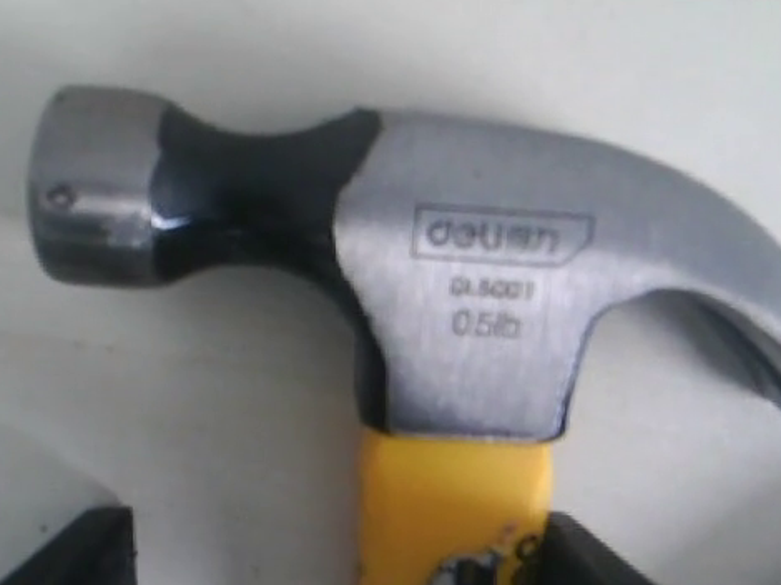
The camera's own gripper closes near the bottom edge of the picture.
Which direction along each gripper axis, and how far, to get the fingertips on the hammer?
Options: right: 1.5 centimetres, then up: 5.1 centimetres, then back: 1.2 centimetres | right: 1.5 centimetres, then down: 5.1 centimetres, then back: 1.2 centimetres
right: 1.5 centimetres, then up: 5.1 centimetres, then back: 1.2 centimetres

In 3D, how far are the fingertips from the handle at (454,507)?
2.5 centimetres

